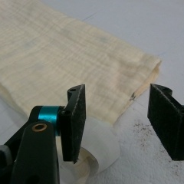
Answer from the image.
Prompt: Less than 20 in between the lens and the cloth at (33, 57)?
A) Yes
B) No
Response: A)

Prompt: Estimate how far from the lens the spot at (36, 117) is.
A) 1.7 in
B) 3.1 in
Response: B)

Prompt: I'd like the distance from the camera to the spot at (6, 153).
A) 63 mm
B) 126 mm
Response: A)

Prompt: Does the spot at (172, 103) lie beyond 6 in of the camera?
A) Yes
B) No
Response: B)

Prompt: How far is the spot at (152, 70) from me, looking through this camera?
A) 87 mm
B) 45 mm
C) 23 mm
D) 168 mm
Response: D)

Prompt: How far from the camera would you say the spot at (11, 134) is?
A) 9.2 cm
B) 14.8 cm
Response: B)

